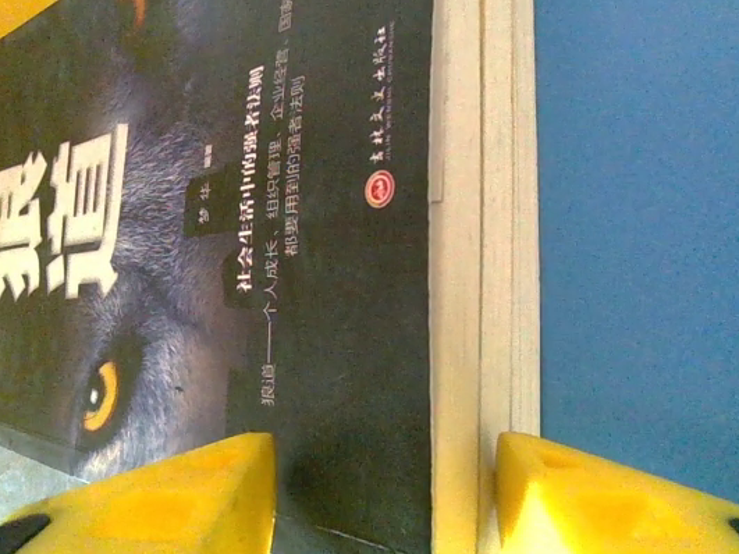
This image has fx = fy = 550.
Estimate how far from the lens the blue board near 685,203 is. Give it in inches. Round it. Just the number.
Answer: 4
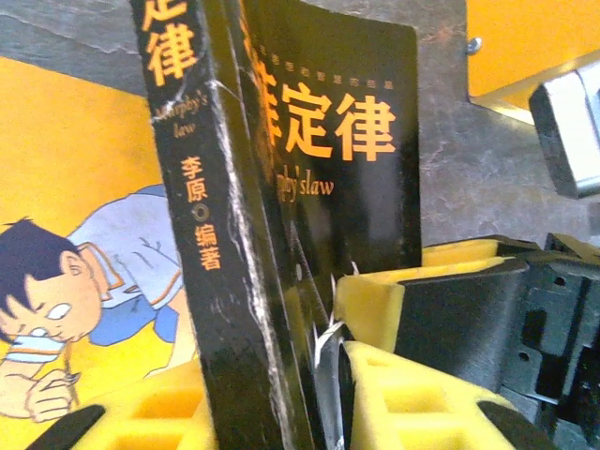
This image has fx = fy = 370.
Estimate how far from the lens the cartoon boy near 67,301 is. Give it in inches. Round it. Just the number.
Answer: 5
